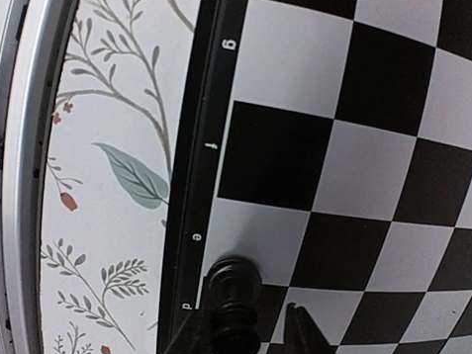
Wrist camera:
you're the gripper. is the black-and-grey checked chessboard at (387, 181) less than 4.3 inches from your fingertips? yes
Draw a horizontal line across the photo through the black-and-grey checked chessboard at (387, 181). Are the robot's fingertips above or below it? below
